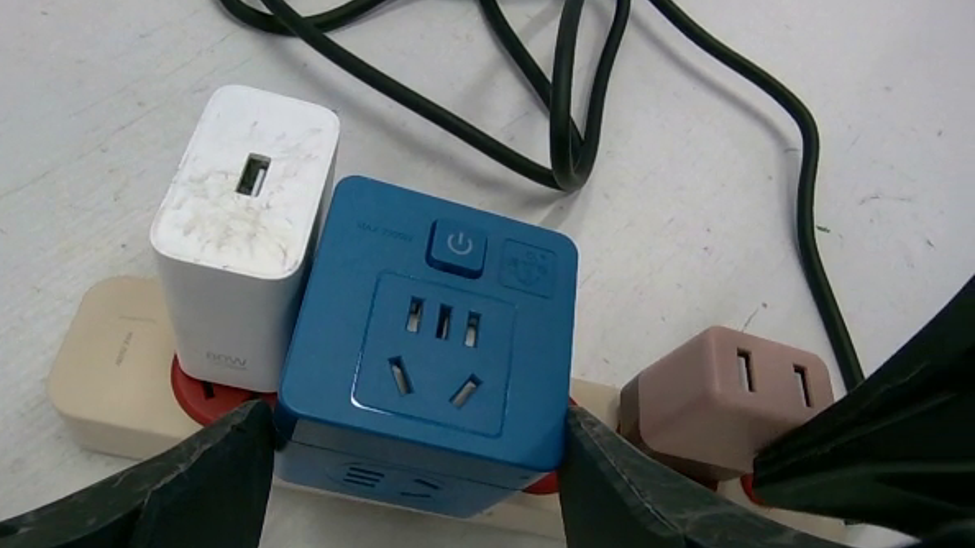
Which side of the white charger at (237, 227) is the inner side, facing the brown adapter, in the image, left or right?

right

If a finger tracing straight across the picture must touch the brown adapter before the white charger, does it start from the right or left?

right

